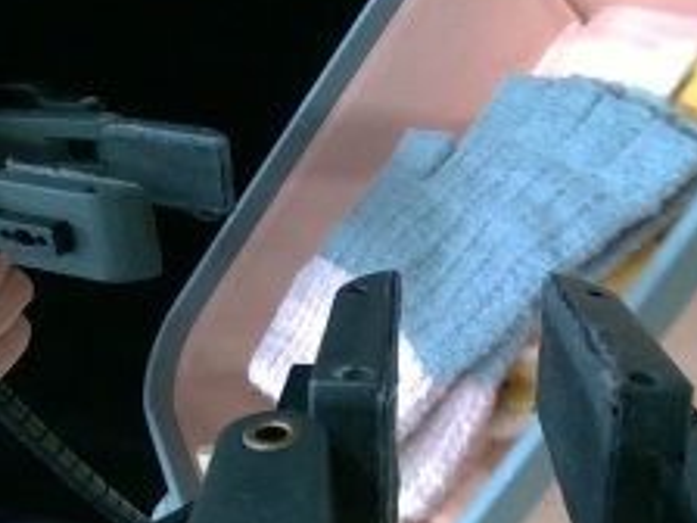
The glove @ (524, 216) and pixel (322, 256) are 7.9cm apart.
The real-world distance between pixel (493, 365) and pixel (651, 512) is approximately 12.0cm.
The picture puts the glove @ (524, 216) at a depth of 20.3cm.
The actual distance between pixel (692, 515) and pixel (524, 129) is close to 18.1cm.
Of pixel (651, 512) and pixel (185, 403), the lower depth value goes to pixel (651, 512).
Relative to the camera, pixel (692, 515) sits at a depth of 6.4cm.
